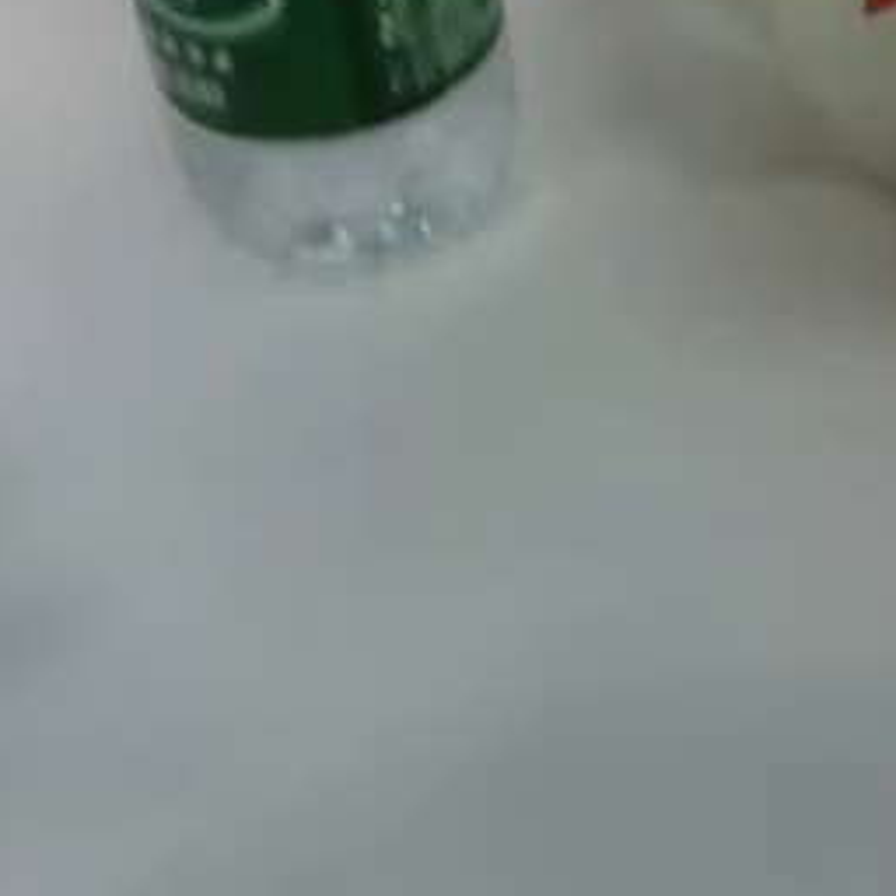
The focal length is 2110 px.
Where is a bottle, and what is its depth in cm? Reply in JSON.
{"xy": [327, 36], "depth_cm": 32.1}
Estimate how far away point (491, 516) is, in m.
0.318
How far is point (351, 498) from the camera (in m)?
0.325
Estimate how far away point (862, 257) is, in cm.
34.4
